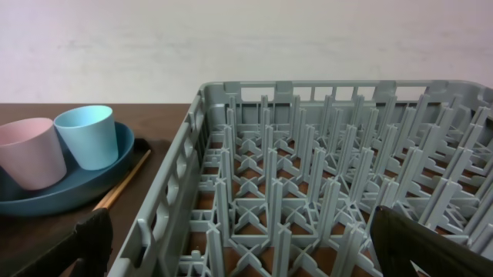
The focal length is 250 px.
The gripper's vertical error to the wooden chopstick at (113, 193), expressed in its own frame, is 0.14 m down.
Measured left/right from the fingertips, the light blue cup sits 0.21 m left.
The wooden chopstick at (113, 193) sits 0.30 m from the gripper's fingertips.
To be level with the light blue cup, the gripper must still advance 0.24 m.
